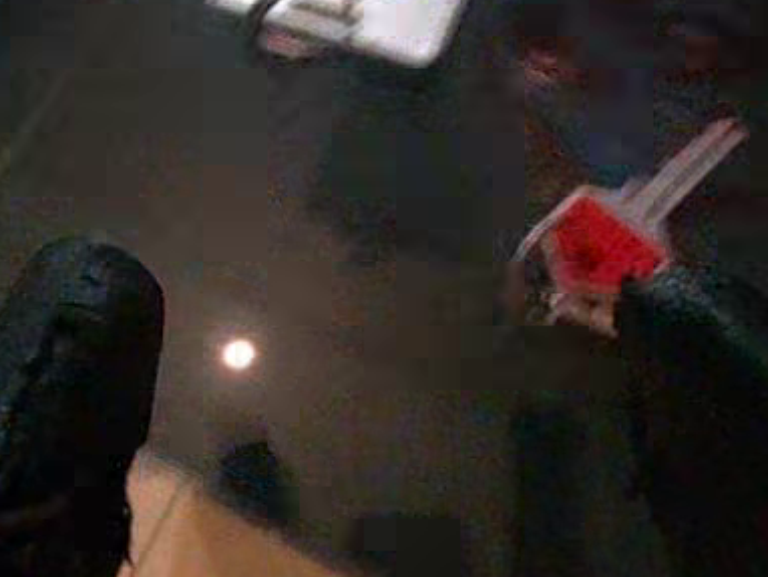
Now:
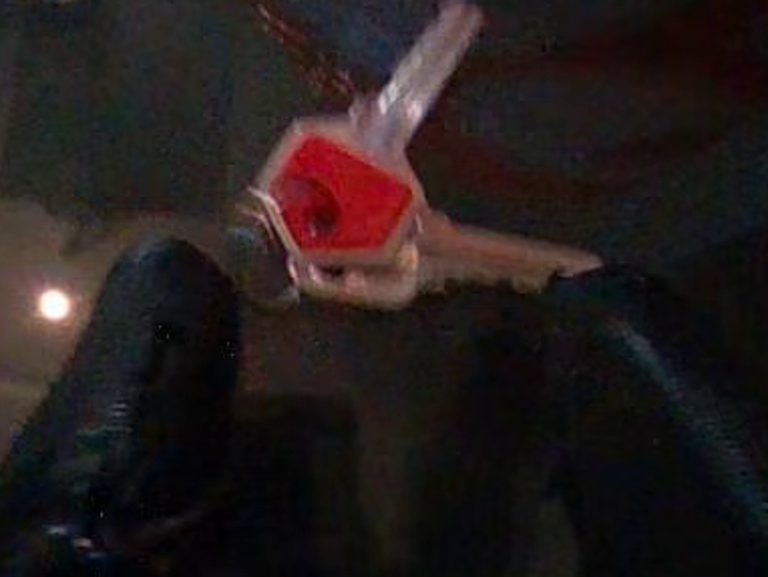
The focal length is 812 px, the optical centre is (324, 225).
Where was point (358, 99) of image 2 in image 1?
[632, 181]
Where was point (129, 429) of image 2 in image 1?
on the gripper
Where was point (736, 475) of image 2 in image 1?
on the gripper
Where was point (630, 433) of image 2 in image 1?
on the gripper
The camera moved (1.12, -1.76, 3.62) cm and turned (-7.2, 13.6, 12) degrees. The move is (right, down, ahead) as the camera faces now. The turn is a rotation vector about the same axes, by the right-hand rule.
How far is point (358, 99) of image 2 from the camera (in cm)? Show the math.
Same point in image 1: (632, 181)
Lens distortion: small
Without the rotation = (632, 181) rotated by (7.2, -13.6, -12) degrees = (405, 42)
Shift in y = 42 - 99 = -57 px
Pixels from centre = 42 - 225 = -183 px
Depth = (focal length * move down - pixels from centre * move ahead) / shift = (812 * (-1.76) - (-183) * 3.62) / (-57) = (-1429.12 - (-662.46)) / (-57) = -766.66 / (-57) = 13.5 cm
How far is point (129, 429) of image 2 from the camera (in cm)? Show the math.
Same point in image 1: it moves with the camera, so can't triangulate
Depth by eye: about 6.5 cm
